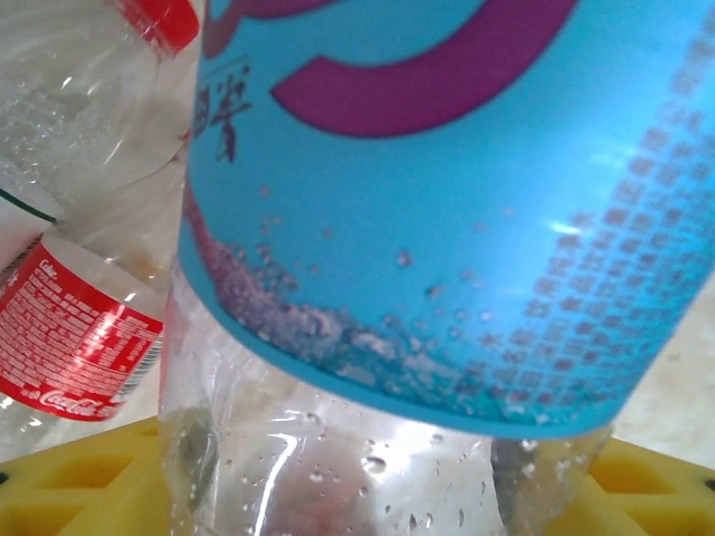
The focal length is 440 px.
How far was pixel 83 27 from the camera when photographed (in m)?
0.20

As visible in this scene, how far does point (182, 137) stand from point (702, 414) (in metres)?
0.37

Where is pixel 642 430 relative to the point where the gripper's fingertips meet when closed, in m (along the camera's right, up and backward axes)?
(0.189, -0.069, -0.188)

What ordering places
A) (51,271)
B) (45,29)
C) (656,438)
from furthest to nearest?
(656,438) > (45,29) > (51,271)

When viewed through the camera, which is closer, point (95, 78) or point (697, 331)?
point (95, 78)

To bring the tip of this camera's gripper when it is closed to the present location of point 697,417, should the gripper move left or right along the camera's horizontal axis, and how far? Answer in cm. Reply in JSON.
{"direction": "right", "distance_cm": 23.2}

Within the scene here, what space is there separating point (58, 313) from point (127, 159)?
3.56 inches

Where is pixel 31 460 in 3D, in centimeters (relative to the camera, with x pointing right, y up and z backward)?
(-4.9, -2.9, -6.7)

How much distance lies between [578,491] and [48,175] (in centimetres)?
23.3

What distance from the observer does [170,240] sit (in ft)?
0.70

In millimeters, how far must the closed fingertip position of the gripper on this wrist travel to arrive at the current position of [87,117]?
196

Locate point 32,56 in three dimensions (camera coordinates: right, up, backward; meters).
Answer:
(-0.144, 0.098, -0.197)

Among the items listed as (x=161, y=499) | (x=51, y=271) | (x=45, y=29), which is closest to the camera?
(x=161, y=499)

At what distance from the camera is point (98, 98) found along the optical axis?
0.669 ft

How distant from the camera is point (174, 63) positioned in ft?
0.69

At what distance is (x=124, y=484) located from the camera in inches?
2.40

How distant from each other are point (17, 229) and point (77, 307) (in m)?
0.04

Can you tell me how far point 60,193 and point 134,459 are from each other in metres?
0.18

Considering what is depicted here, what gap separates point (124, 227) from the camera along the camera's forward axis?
0.21 metres

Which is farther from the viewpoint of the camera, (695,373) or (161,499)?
(695,373)

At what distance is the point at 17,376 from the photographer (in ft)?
0.48

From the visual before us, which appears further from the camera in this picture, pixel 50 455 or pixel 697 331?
pixel 697 331

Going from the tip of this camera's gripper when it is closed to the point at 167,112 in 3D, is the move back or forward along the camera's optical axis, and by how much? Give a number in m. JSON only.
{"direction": "forward", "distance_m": 0.117}

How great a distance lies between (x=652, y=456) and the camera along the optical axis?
2.80 inches

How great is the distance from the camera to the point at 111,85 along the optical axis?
0.20 metres

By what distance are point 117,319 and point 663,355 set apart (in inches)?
12.46

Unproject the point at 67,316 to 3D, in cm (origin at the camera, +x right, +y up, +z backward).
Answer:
(-9.6, -1.5, -14.8)
